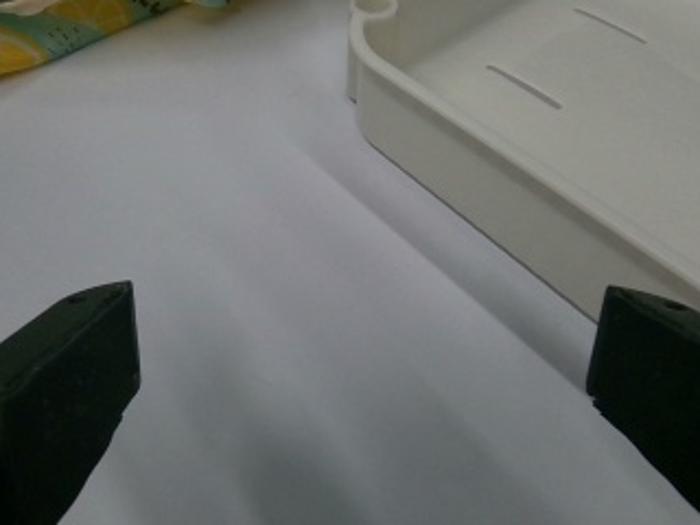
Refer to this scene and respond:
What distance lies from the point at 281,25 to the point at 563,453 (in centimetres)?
19.6

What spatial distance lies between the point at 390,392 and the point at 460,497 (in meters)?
0.030

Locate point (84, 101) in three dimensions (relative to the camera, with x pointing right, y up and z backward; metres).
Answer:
(-0.105, 0.064, -0.180)

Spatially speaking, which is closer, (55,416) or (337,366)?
(55,416)

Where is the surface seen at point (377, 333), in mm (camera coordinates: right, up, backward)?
(8, -21, -139)

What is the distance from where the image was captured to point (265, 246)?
0.152 metres

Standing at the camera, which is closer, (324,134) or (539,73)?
(324,134)

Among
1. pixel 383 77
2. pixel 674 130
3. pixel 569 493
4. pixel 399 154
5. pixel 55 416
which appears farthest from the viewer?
pixel 674 130

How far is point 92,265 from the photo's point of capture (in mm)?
144

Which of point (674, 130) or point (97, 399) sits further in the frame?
point (674, 130)

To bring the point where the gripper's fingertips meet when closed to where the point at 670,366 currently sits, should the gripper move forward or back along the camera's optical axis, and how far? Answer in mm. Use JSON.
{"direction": "back", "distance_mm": 40}

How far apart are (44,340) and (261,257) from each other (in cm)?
8.8

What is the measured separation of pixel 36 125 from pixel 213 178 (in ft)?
0.249

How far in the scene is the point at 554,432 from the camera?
0.421ft

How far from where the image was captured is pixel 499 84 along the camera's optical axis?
198 mm

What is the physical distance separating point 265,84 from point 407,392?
13.3cm

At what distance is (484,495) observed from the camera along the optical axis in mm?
119

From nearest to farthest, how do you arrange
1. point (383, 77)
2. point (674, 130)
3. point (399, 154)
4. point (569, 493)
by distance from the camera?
point (569, 493) → point (383, 77) → point (399, 154) → point (674, 130)

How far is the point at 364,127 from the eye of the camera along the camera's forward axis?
172 millimetres

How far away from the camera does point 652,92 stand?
0.201 metres

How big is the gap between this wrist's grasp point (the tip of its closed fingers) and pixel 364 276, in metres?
0.036

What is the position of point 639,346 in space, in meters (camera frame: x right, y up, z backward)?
(0.044, -0.013, -0.076)

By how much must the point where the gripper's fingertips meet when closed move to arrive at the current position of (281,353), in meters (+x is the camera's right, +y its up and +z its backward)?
(-0.020, -0.019, -0.021)

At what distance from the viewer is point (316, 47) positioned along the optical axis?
20.3cm

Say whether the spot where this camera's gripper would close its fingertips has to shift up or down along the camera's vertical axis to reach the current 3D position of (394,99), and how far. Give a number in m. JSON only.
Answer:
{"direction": "up", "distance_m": 0.057}

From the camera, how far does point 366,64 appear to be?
0.482 ft

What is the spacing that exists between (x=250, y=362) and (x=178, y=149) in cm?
8.7
